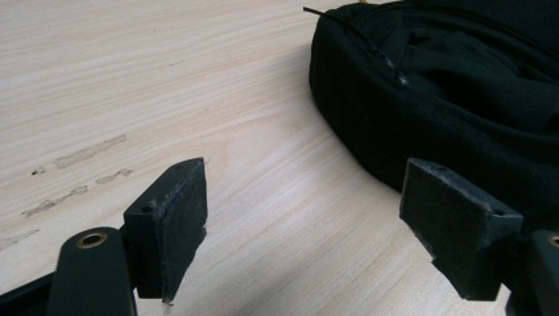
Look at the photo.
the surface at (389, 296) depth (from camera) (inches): 5.6
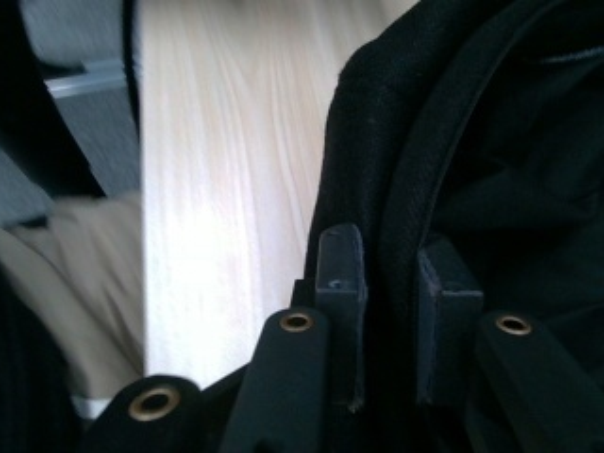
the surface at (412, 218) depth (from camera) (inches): 3.2
